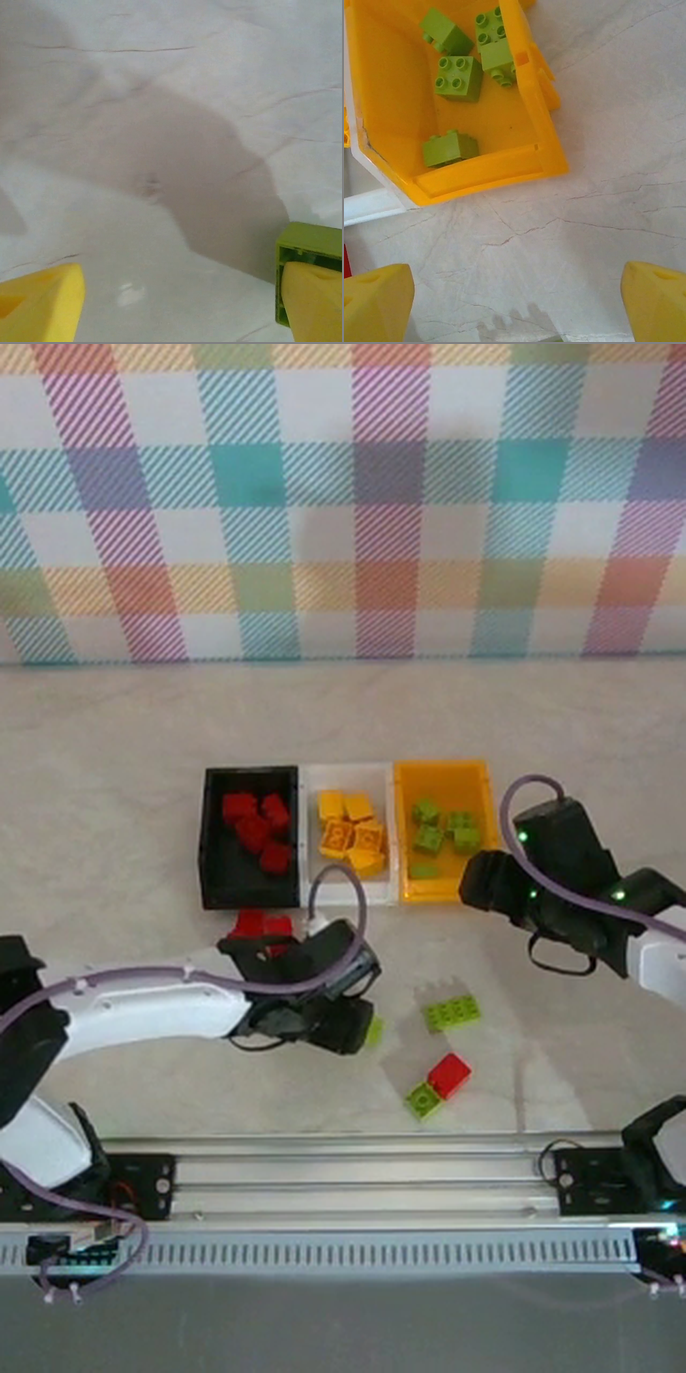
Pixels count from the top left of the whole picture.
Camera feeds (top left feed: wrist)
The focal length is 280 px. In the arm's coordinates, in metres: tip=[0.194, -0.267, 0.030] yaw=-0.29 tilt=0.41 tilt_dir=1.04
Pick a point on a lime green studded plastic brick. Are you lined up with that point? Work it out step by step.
Lime green studded plastic brick: at (334, 256)
Going straight down, the gripper lands at: (178, 260)
Error right in the picture: about 0.044 m
Error up in the picture: about 0.010 m
Picture right, in the arm's axes = (cos(yaw), sin(yaw)) = (cos(-0.29), sin(-0.29)) = (0.958, -0.286)
Picture up, in the arm's axes = (-sin(yaw), cos(yaw)) = (0.286, 0.958)
Move = error right * picture right + error up * picture up = 0.044 * (0.958, -0.286) + 0.010 * (0.286, 0.958) = (0.045, -0.003) m
Goal = tip + move = (0.194, -0.267) + (0.045, -0.003) = (0.239, -0.270) m
Length of the move = sqrt(0.045^2 + (-0.003)^2) = 0.045 m
Lined up (within 0.02 m)? 0.045 >= 0.02, so no
